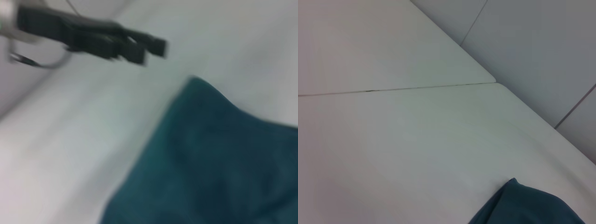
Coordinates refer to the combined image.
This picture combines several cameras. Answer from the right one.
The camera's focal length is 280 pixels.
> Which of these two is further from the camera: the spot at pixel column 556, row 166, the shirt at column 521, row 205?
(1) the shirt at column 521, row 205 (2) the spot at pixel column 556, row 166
2
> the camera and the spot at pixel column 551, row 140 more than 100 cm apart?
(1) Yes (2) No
2
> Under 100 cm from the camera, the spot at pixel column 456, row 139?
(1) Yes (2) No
1
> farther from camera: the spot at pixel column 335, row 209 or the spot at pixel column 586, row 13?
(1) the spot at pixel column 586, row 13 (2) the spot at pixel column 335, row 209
1
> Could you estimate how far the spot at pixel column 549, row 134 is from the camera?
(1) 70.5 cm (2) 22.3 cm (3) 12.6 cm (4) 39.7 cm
1
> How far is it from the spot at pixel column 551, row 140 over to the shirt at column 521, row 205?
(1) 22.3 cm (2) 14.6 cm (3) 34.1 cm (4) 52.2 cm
3
